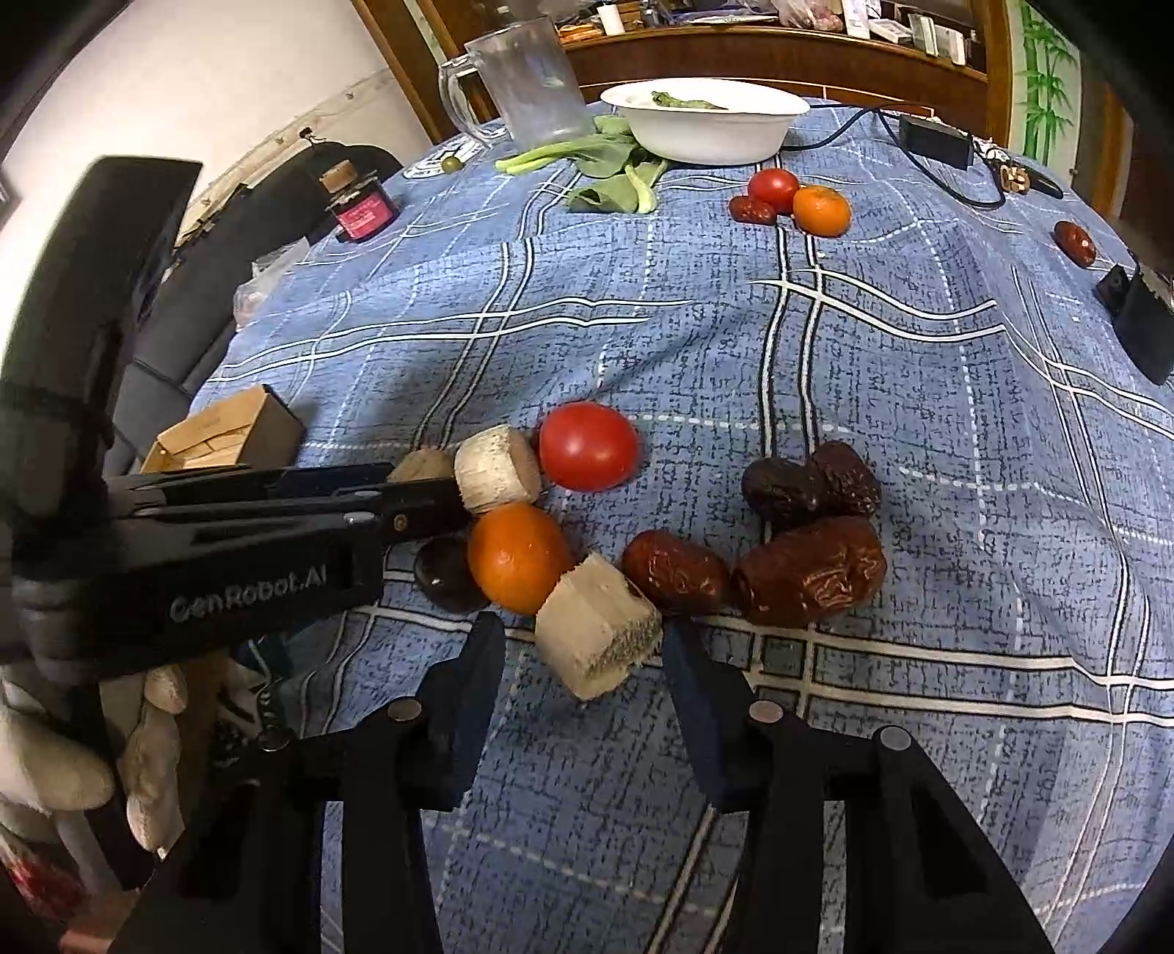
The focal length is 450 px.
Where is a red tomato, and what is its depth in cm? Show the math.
Location: (587, 444)
Edges: (538, 444), (643, 450)
Span in pixels = sqrt((643 - 538)**2 + (450 - 444)**2) = 105 px
Real span ~ 3.4 cm
Distance from the camera = focal length * real span / span in pixels = 450 * 3.4 / 105 = 14.6 cm
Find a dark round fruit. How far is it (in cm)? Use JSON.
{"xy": [444, 572], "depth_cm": 13.5}
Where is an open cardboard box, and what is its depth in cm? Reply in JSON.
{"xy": [220, 433], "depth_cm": 24.0}
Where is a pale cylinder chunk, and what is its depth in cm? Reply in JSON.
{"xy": [594, 635], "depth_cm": 10.4}
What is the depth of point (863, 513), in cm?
11.2
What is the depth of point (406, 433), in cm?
19.6
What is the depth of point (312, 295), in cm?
33.6
